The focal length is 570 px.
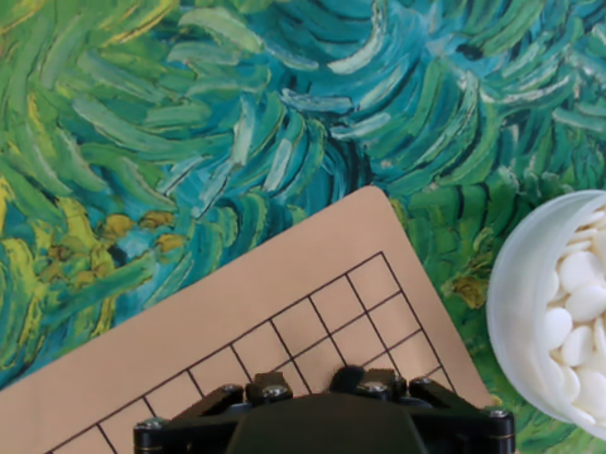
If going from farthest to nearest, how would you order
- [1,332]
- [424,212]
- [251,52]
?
[424,212] > [251,52] > [1,332]

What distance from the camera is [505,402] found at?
0.314m

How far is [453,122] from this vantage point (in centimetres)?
31.2

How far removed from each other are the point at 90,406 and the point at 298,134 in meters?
0.163

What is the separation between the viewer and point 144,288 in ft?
0.892

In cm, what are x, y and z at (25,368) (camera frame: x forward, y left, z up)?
(26.0, 12.3, -6.3)

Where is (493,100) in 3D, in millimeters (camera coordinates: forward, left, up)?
(318, -107, 71)

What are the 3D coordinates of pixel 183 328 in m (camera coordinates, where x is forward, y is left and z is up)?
(0.276, 0.057, -0.049)

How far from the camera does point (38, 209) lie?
0.261 metres

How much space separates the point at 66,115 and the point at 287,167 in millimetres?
104

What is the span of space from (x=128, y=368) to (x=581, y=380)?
22.1 cm

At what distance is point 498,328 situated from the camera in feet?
0.968

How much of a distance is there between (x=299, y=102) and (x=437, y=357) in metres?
0.154

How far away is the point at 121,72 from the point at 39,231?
0.081 meters

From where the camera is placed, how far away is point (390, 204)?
0.301 meters

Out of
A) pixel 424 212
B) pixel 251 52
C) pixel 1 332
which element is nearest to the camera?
pixel 1 332

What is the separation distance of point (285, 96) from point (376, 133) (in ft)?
0.170

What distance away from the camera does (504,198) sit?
12.45 inches

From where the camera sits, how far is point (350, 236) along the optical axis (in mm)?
296

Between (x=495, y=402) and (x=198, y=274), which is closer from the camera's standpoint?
(x=198, y=274)

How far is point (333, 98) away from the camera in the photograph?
294 millimetres

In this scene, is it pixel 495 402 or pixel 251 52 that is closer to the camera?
pixel 251 52

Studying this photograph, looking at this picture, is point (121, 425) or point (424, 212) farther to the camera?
point (424, 212)
